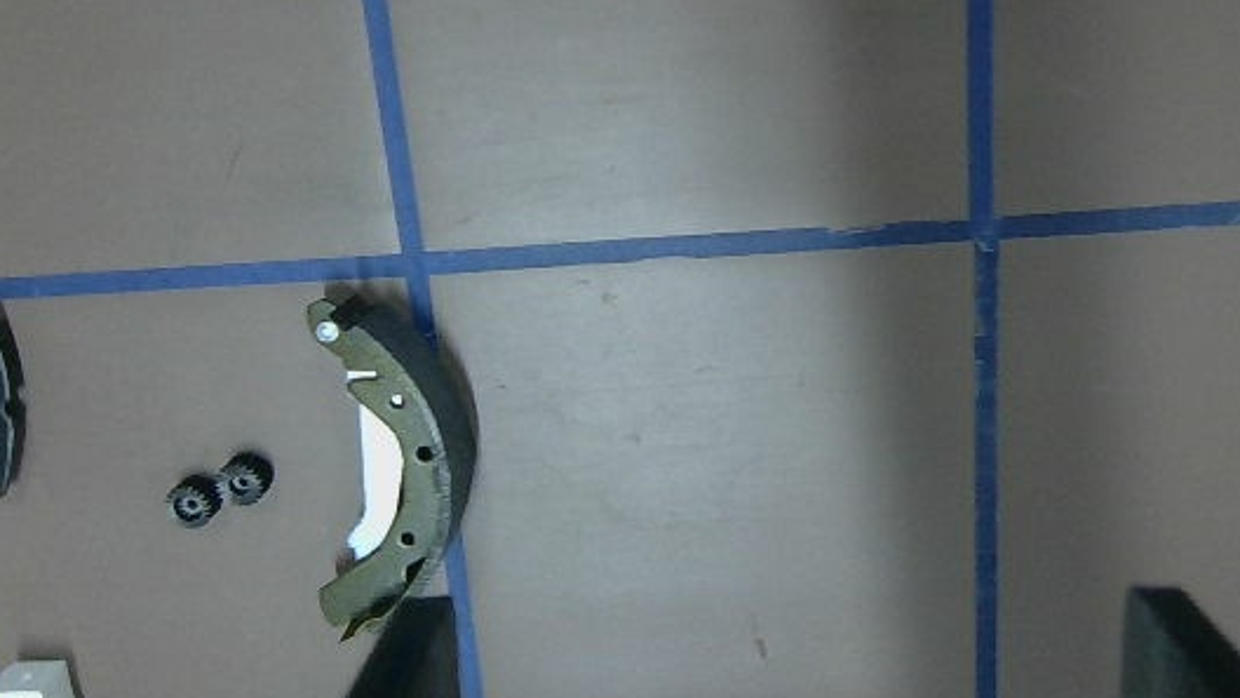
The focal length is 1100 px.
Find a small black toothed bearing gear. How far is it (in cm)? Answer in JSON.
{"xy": [247, 478], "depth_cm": 48.7}
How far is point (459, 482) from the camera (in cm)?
46.7
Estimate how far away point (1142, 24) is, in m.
0.410
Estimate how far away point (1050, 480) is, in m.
0.483
